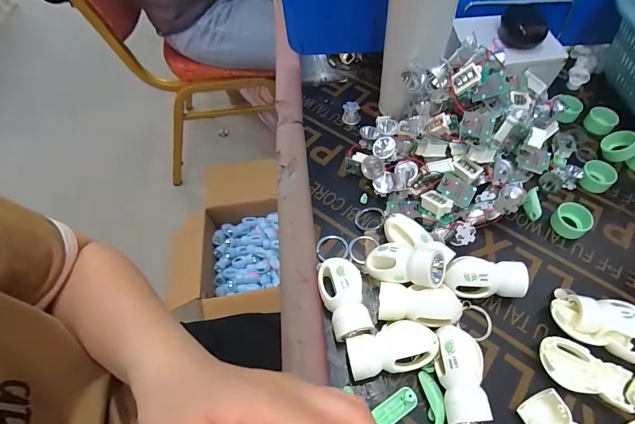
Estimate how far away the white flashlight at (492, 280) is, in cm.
28.2
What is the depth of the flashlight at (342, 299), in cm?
26.6
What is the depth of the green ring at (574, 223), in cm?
32.6
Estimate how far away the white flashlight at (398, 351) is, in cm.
24.8
